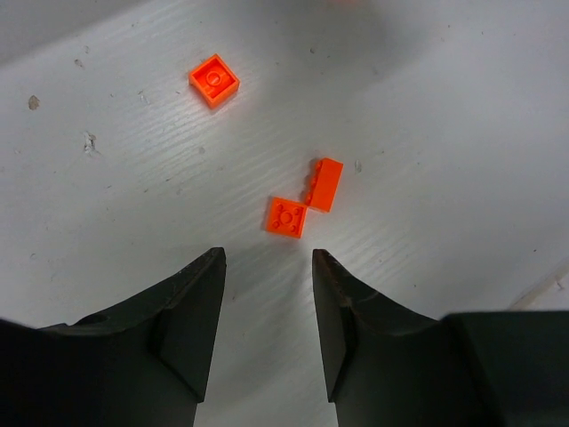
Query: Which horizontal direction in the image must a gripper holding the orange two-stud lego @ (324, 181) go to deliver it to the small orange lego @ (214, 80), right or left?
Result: Left
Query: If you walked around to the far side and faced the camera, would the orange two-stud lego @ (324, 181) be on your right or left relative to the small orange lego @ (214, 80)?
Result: Left
